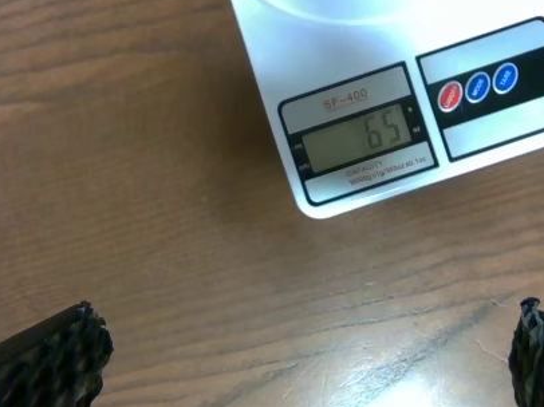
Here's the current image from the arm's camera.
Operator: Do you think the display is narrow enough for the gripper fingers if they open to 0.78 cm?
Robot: no
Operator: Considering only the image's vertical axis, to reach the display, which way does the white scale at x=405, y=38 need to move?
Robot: down
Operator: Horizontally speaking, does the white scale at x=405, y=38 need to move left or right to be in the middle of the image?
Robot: left
